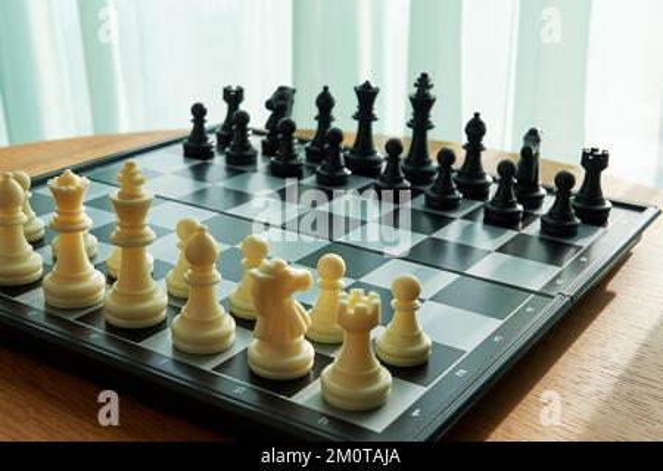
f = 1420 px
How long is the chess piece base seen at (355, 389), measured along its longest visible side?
Looks like 2.6 centimetres.
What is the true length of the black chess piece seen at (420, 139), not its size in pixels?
It comes to about 6.3 centimetres.
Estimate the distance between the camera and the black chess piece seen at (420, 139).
Depth: 79.4 centimetres.
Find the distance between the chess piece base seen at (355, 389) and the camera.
52.1 centimetres, roughly.
